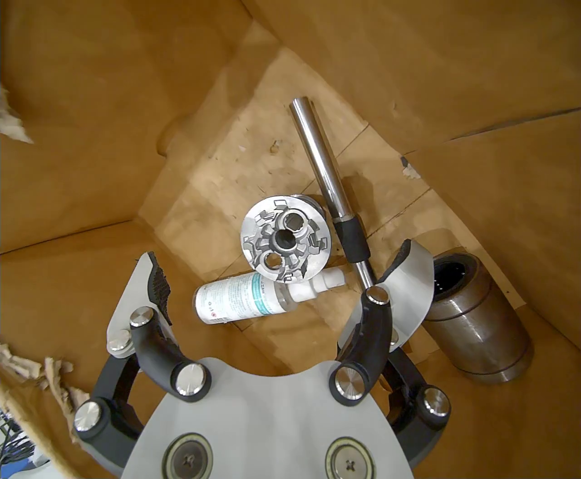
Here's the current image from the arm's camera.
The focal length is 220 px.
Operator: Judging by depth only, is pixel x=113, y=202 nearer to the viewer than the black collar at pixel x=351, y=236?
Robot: no
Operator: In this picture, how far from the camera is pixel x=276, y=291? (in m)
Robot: Roughly 0.169 m from the viewpoint.
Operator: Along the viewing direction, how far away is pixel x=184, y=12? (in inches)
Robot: That's 4.4 in.
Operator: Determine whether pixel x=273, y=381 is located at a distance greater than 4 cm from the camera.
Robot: yes
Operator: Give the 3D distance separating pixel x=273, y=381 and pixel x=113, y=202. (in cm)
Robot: 21.3 cm or so.
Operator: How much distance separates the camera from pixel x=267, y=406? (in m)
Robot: The camera is 0.054 m from pixel x=267, y=406.
